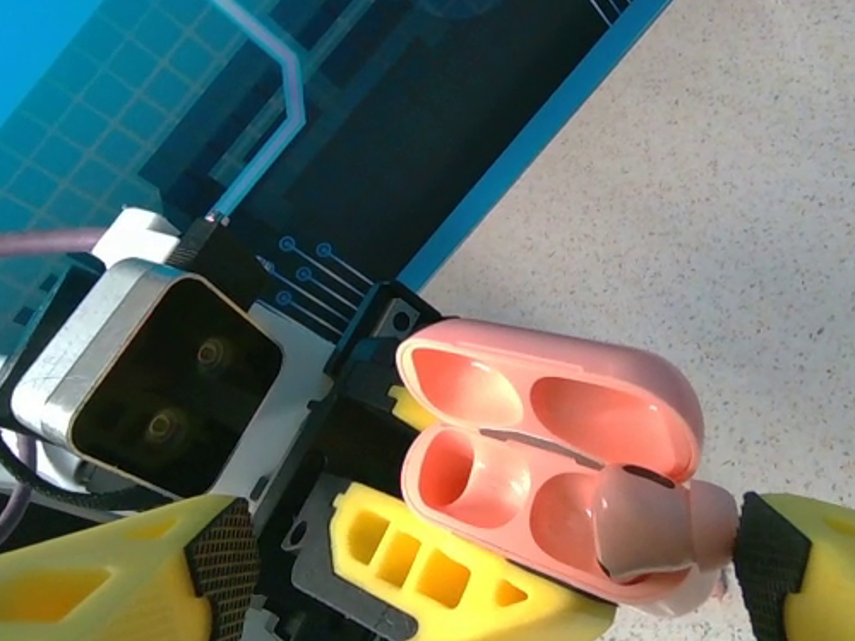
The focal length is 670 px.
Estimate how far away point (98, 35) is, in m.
0.603
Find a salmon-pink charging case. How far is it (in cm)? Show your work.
Pixel: (537, 408)
Edge pixels: (524, 564), (565, 338)
Span in pixels = sqrt((565 - 524)**2 + (564 - 338)**2) = 230 px
Physical span ~ 3.1 cm
Depth = focal length * physical span / span in pixels = 670 * 3.1 / 230 = 9.0 cm
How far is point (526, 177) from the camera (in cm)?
75.2
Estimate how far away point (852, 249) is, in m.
0.459
